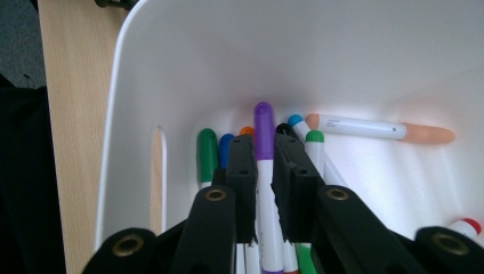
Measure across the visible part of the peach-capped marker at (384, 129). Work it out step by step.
True size ≈ 13.6 cm
Opposite edges: (305, 122), (454, 137)
Size in the image = √((454 − 305)² + (137 − 122)²) = 150 px
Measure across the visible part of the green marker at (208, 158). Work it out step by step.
True size ≈ 1.6 cm
Opposite edges: (198, 158), (217, 158)
Size in the image = 217 − 198 = 19 px
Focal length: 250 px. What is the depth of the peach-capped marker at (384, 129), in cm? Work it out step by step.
Depth = focal length × true size / size in the image = 250 × 13.6 / 150 = 22.7 cm
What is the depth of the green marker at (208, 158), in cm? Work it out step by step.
Depth = focal length × true size / size in the image = 250 × 1.6 / 19 = 21.1 cm
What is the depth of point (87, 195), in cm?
21.0
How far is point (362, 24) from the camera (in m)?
0.129
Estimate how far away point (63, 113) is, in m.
0.229
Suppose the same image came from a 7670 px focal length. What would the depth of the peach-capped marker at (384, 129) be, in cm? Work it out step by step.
Depth = focal length × true size / size in the image = 7670 × 13.6 / 150 = 695.4 cm
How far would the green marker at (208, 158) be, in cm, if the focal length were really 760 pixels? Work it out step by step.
Depth = focal length × true size / size in the image = 760 × 1.6 / 19 = 64.0 cm
